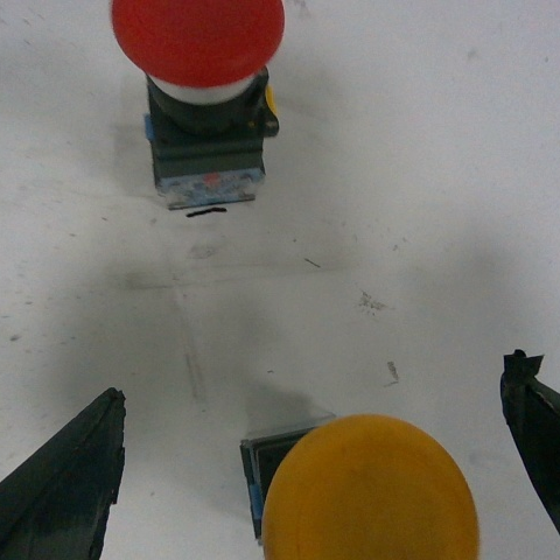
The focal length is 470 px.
From the camera's angle, does the red-capped switch at (201, 82) head right if it's pushed away from the yellow button at (369, 491)?
No
To crop the yellow button at (369, 491) out of this picture while leaving the red-capped switch at (201, 82) in, which edge, left or right, should the crop come from?
Right
